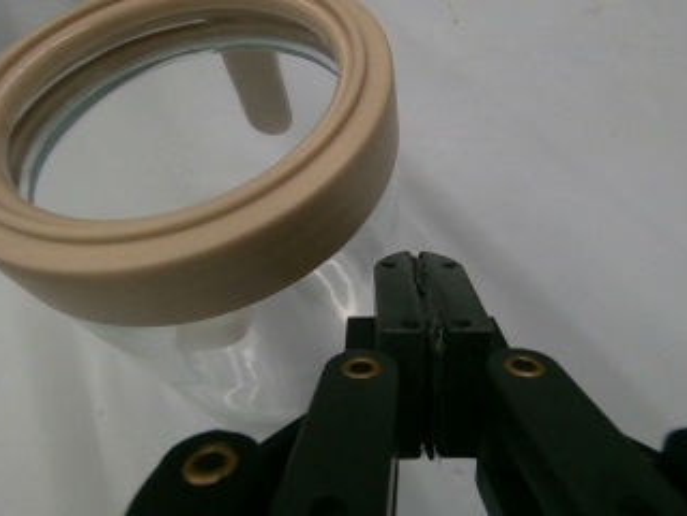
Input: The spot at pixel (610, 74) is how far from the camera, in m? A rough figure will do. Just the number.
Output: 0.20
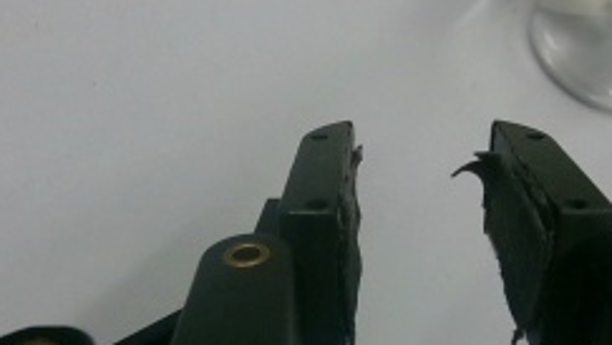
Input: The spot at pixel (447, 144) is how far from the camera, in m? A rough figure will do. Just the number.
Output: 0.21
